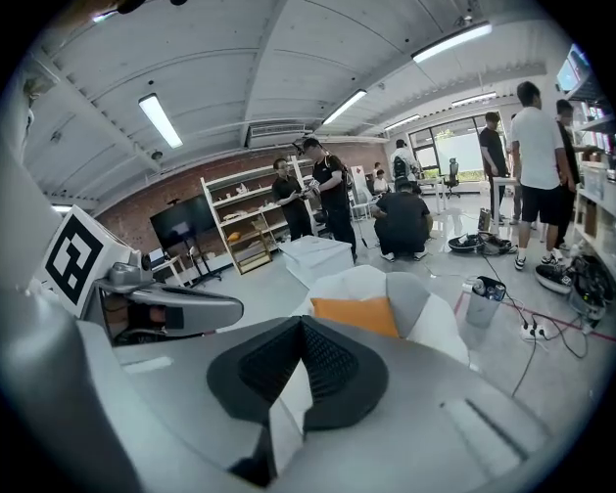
The range from the camera to point x=232, y=118 is 2.04m.
The range from the camera to the pillow located at x=354, y=315 is 0.57m.
The range from the camera to point x=221, y=260 is 3.22m.
